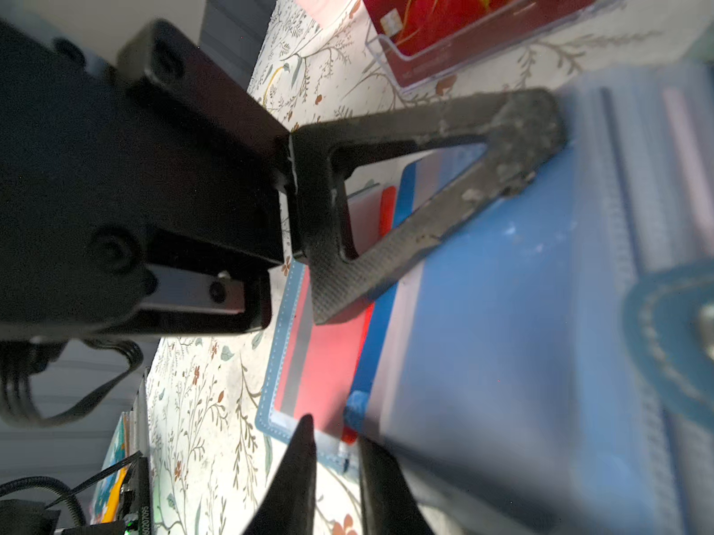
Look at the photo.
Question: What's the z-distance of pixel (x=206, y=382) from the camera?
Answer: roughly 274mm

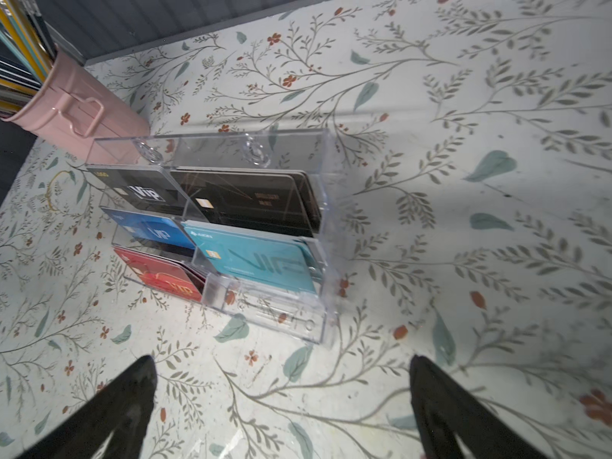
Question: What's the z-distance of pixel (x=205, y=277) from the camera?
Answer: roughly 204mm

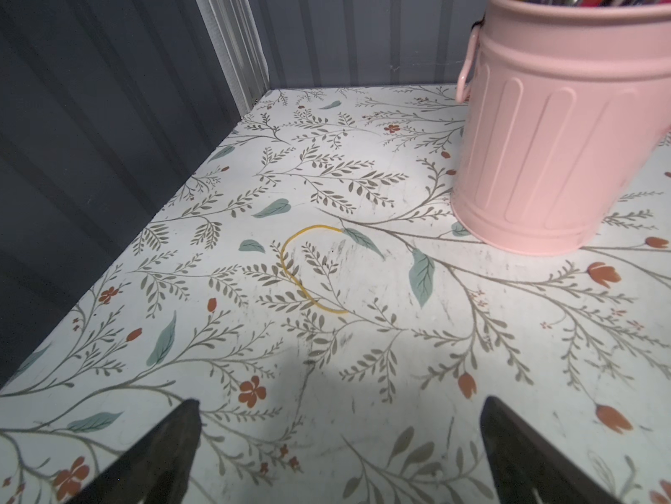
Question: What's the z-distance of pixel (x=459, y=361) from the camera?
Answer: roughly 141mm

